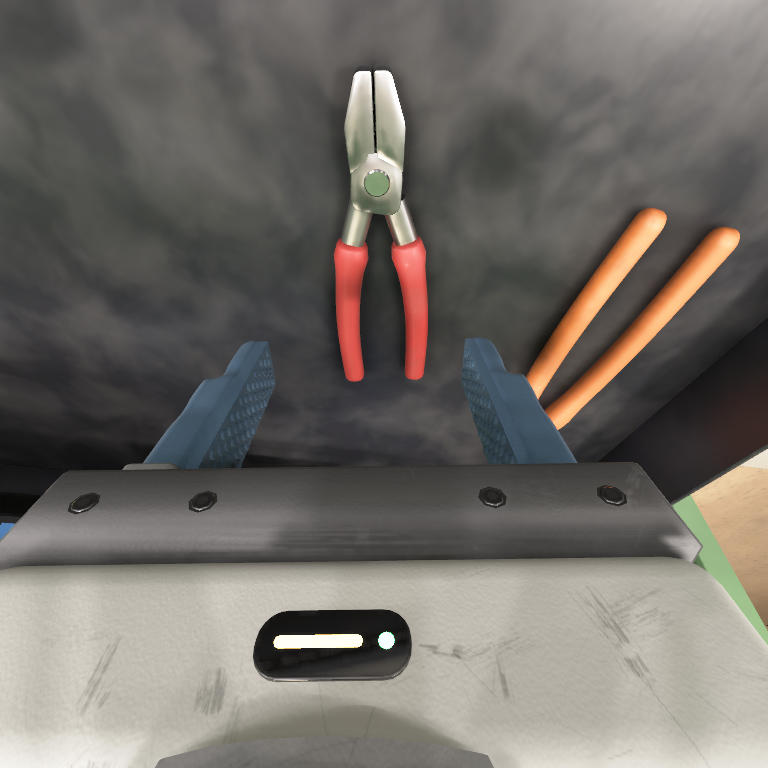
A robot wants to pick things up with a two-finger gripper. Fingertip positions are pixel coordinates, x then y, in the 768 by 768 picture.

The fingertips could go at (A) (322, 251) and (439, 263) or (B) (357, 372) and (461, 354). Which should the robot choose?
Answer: A

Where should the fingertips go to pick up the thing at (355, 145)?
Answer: [[314, 264], [446, 258]]

